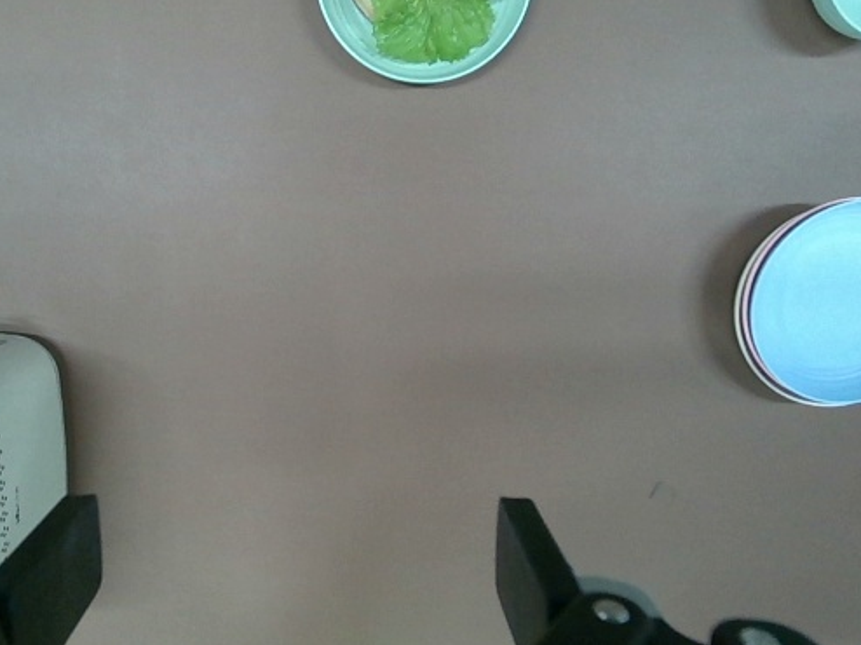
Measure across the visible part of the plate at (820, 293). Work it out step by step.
Physical size ≈ 18.9 cm
Edge pixels: (820, 211), (820, 403)
Size in pixels = 403 − 211 = 192 px
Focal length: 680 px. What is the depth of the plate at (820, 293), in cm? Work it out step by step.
Distance from the camera = focal length × physical size / size in pixels = 680 × 18.9 / 192 = 66.9 cm
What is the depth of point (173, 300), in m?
0.671
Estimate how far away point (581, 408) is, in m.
0.688
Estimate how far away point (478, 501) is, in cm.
70.1
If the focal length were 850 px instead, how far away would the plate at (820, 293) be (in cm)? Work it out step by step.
Distance from the camera = focal length × physical size / size in pixels = 850 × 18.9 / 192 = 83.7 cm
